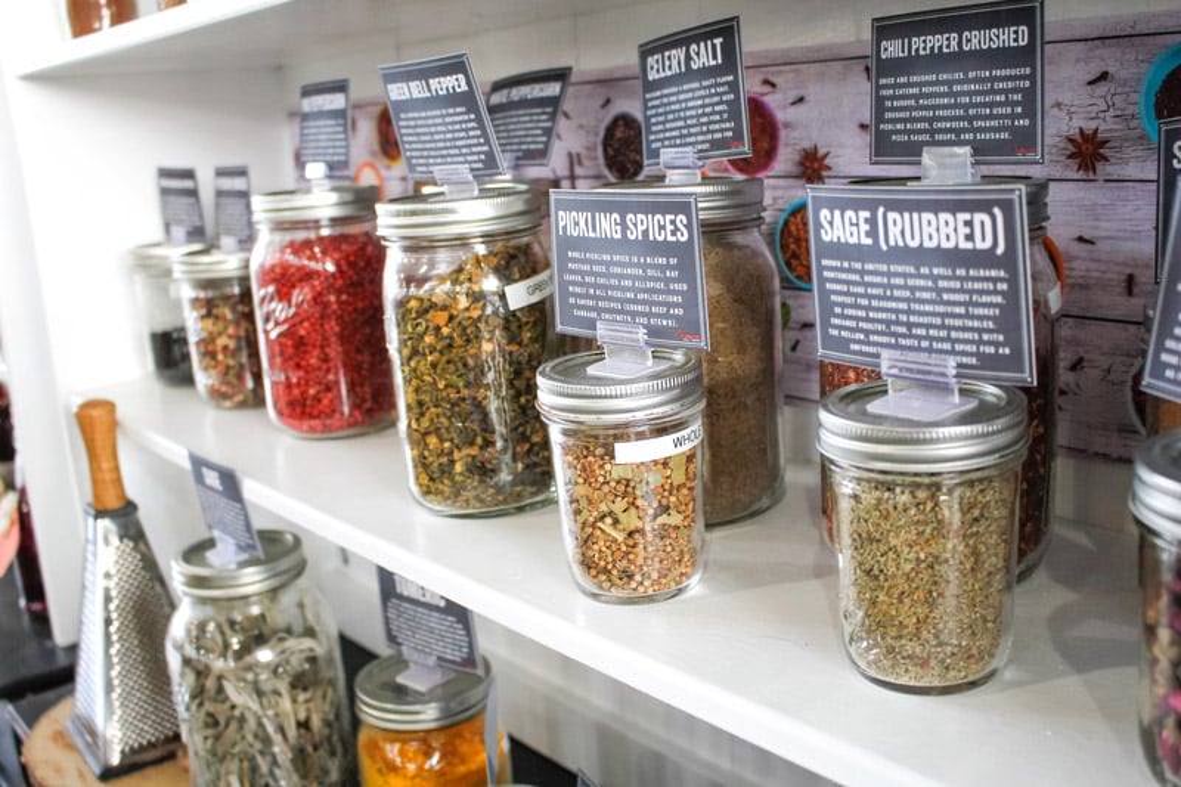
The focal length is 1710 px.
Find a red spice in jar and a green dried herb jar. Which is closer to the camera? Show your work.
Red spice in jar: at (325, 334), depth ≈ 108.2 cm
Green dried herb jar: at (738, 347), depth ≈ 88.3 cm
Depths: 88.3 < 108.2
Closer to the camera: green dried herb jar
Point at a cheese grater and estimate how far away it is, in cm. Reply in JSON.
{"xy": [120, 622], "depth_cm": 124.3}
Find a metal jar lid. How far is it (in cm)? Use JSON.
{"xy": [923, 437], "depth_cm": 71.4}
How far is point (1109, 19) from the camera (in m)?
0.832
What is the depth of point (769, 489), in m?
0.926
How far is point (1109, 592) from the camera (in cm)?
81.4
